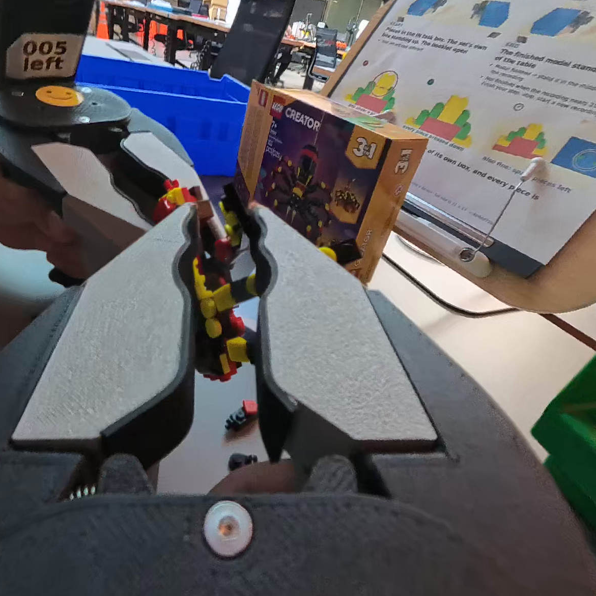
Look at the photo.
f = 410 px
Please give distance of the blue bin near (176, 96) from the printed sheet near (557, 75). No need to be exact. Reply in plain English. Looks like 357 mm.
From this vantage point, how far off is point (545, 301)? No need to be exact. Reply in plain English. 331 mm from the camera.
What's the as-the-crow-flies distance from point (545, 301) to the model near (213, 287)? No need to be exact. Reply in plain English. Around 270 mm.
